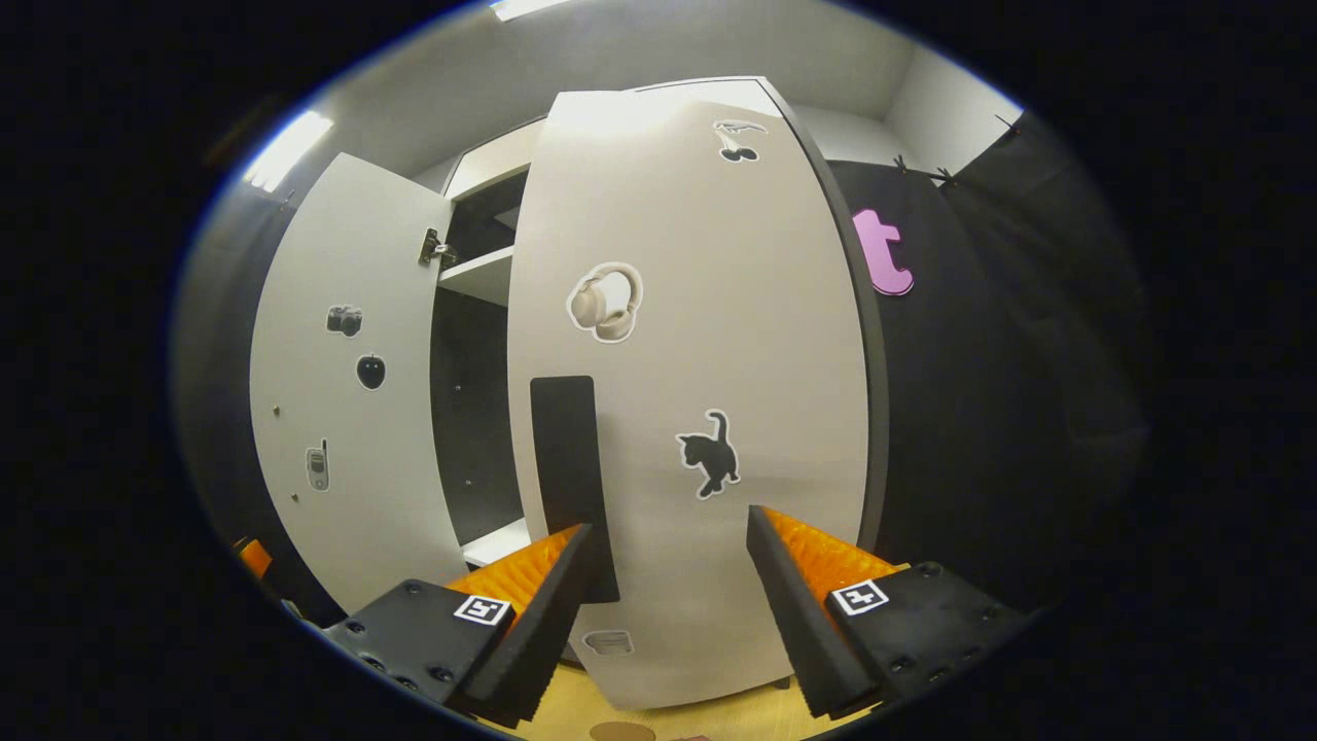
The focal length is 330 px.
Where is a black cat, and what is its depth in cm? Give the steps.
Pixel: (706, 451)
Opposite edges: (683, 461), (733, 447)
Span in the image = sqrt((733 - 683)^2 + (461 - 447)^2) = 52 px
Actual span: about 4.0 cm
Distance from the camera = focal length * actual span / span in the image = 330 * 4.0 / 52 = 25.4 cm
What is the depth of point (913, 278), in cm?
61.3
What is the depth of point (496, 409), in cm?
52.0
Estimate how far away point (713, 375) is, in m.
0.25
